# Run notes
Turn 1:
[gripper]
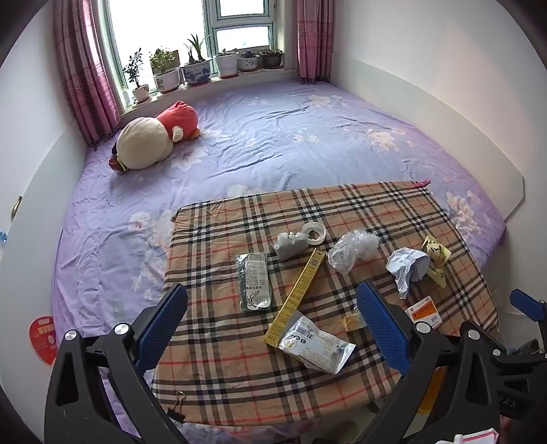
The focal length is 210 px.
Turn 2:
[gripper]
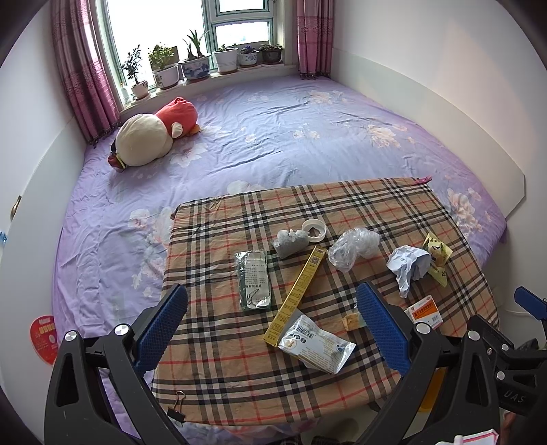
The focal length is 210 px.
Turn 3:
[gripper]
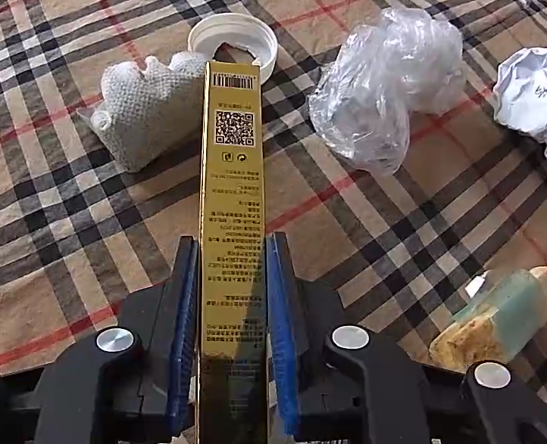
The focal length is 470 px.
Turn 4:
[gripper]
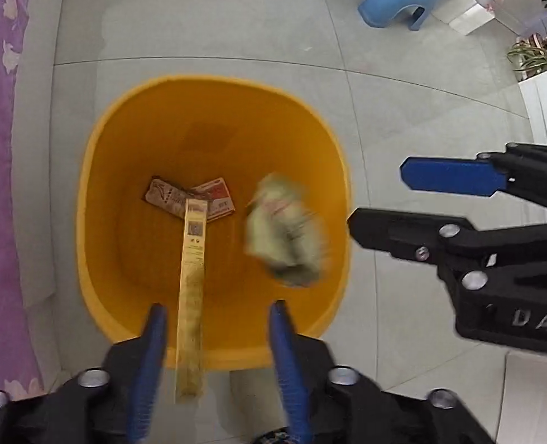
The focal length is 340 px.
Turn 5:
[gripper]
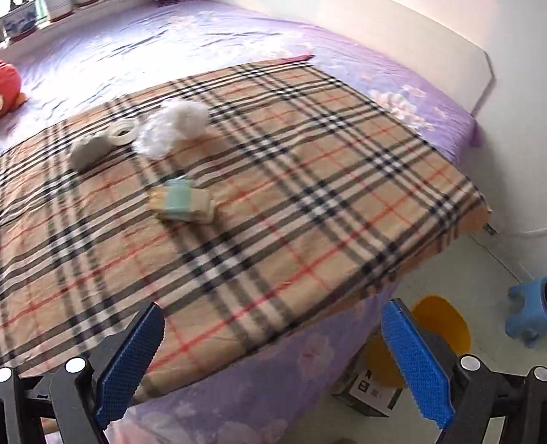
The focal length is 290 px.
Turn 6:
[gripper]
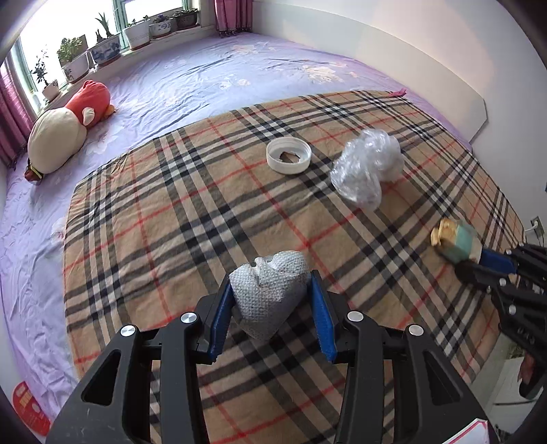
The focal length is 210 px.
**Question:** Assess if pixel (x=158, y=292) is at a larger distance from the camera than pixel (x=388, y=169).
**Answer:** no

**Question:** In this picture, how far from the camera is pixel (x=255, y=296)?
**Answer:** Roughly 9.5 centimetres from the viewpoint.

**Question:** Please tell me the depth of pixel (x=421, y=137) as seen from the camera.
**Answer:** Estimated at 22.2 centimetres.

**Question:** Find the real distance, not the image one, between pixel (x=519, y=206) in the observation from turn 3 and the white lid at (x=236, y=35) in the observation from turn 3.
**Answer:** Around 15.2 centimetres.

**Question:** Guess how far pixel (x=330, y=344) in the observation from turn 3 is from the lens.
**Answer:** 8.1 centimetres.

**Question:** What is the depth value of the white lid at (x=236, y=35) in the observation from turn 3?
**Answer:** 19.9 centimetres.

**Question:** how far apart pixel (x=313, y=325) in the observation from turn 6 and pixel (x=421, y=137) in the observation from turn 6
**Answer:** It comes to 27.8 centimetres.

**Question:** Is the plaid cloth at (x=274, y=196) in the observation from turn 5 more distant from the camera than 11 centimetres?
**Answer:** yes

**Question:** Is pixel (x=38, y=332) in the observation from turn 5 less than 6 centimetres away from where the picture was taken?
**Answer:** no

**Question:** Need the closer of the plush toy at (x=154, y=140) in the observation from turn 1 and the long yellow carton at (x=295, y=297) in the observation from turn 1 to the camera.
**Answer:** The closer one is the long yellow carton.

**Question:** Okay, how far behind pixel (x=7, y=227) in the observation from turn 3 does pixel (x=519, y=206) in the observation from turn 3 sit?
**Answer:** Looks like 3.7 centimetres.

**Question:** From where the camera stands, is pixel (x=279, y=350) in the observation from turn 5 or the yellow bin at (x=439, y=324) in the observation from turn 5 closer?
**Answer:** That would be pixel (x=279, y=350) in the observation from turn 5.

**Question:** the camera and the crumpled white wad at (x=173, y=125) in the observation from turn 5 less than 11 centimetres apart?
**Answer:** no

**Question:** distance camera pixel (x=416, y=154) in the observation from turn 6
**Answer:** About 20.1 centimetres from the camera.

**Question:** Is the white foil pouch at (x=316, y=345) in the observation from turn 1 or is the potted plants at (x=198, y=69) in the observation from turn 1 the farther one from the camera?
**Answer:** The potted plants is farther.

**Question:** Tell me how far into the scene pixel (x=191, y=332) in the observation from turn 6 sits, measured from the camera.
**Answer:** I'd estimate 6.8 centimetres.

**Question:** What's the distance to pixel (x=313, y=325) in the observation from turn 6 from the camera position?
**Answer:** That's 11.2 centimetres.

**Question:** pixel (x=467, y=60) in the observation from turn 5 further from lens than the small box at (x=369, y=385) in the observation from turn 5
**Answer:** yes

